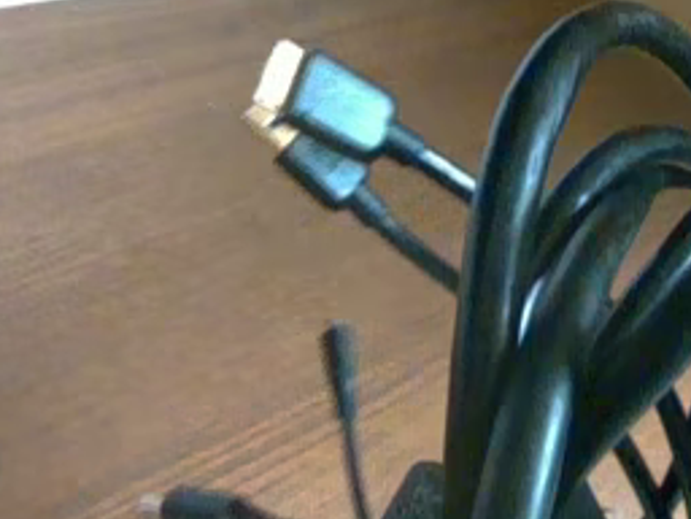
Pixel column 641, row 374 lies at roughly 0.09 metres from the camera.
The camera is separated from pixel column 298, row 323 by 0.58 metres.
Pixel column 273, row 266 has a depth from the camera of 0.61 metres.
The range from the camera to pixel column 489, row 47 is 0.85 metres.
